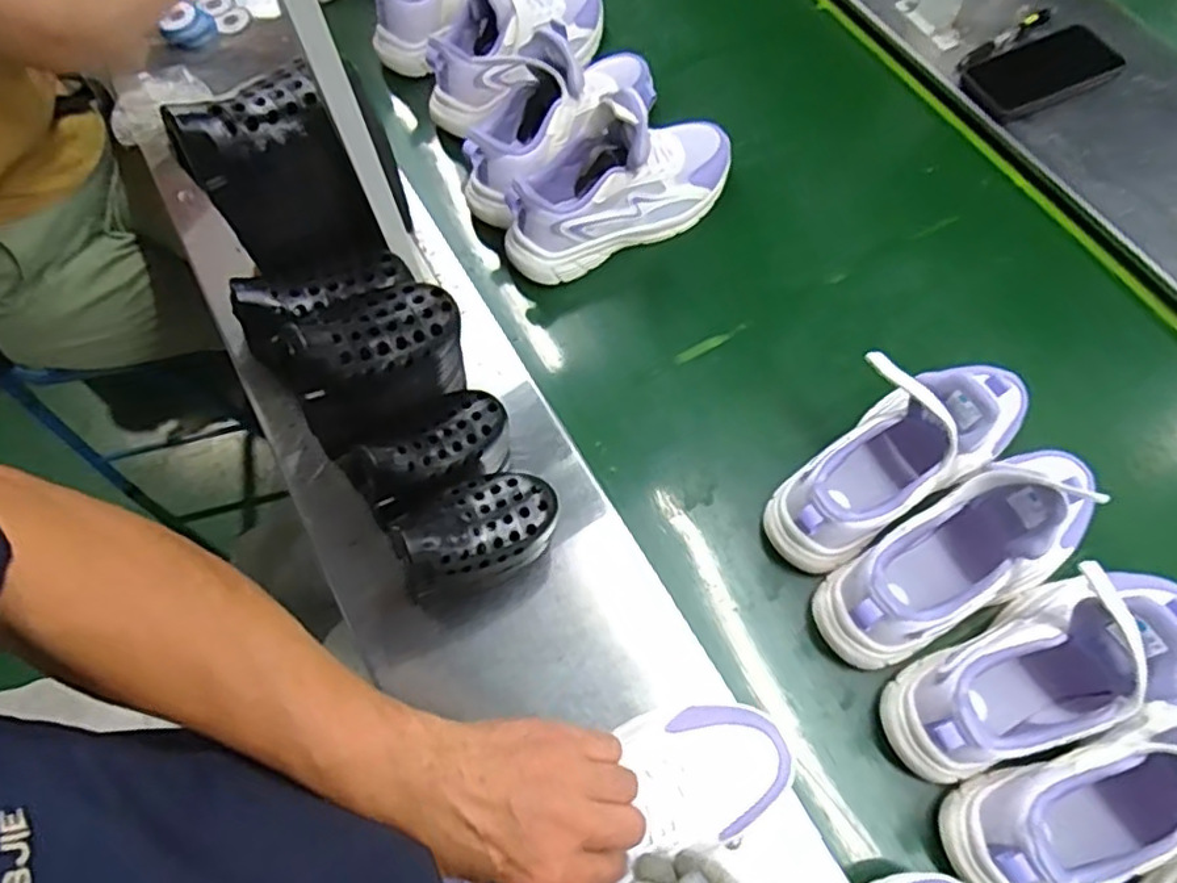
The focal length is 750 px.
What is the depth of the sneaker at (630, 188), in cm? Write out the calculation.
Edge pixels: (533, 282), (708, 121)
Actual size across the line of sight ≈ 23.1 cm
Apparent size = sqrt((708 - 533)^2 + (282 - 121)^2) = 238 px
Depth = focal length * actual size / apparent size = 750 * 23.1 / 238 = 72.8 cm
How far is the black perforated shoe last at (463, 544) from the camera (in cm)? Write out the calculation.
Edge pixels: (400, 561), (559, 501)
Actual size across the line of sight ≈ 12.7 cm
Apparent size = sqrt((559 - 400)^2 + (561 - 501)^2) = 170 px
Depth = focal length * actual size / apparent size = 750 * 12.7 / 170 = 56.0 cm
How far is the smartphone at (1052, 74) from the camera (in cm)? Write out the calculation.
Edge pixels: (973, 101), (1107, 43)
Actual size across the line of sight ≈ 15.7 cm
Apparent size = sqrt((1107 - 973)^2 + (101 - 43)^2) = 146 px
Depth = focal length * actual size / apparent size = 750 * 15.7 / 146 = 80.7 cm
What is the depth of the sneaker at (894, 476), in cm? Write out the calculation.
Edge pixels: (770, 545), (1016, 374)
Actual size across the line of sight ≈ 24.3 cm
Apparent size = sqrt((1016 - 770)^2 + (545 - 374)^2) = 300 px
Depth = focal length * actual size / apparent size = 750 * 24.3 / 300 = 60.8 cm
